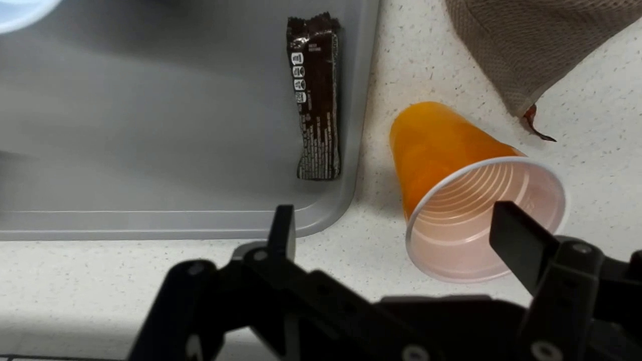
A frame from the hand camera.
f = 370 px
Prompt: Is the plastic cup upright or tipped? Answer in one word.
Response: Tipped

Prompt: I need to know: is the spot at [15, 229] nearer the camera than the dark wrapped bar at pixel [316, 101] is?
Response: no

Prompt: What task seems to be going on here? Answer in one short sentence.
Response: The gripper seems to be reaching to pick up an item from the counter or tray.

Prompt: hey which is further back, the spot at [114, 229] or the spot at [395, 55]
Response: The spot at [114, 229], it's more distant.

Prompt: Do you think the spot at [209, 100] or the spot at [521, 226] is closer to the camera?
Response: It's the spot at [521, 226].

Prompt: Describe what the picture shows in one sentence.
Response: A black gripper is over a speckled white surface with an orange plastic cup, a brown mesh cloth item and a grey tray holding a dark wrapped bar.

